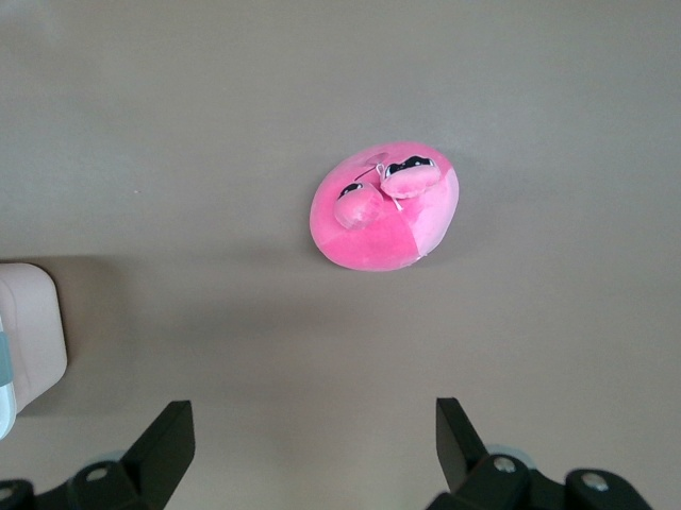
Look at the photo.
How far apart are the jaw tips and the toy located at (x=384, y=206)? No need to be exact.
29 centimeters
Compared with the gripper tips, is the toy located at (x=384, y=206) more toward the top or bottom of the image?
top
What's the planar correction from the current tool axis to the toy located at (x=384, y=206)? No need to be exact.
right 6 centimeters, up 8 centimeters
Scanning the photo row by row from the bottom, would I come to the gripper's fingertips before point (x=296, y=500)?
no
